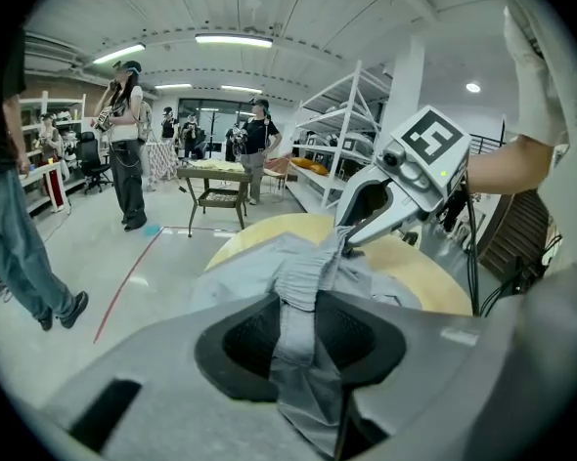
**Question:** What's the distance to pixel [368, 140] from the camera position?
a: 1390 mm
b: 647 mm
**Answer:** a

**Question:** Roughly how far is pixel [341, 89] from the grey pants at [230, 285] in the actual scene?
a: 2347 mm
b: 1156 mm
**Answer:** a

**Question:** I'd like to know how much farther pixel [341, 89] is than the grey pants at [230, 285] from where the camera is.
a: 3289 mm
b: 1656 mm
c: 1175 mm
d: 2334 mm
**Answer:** c

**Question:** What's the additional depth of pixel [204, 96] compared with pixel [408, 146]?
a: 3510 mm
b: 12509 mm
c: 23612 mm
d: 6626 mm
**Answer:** a

